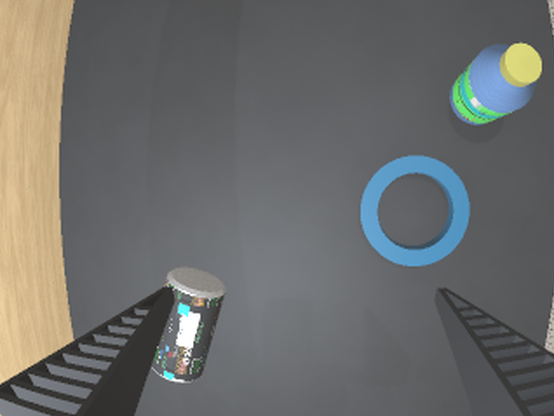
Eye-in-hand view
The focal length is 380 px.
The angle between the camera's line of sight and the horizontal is 75 deg.
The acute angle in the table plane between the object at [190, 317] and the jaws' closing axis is 72 deg.
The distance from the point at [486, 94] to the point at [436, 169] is 10.2 cm.
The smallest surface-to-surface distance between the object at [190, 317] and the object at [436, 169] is 16.1 cm.
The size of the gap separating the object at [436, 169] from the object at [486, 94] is 5.2 cm.
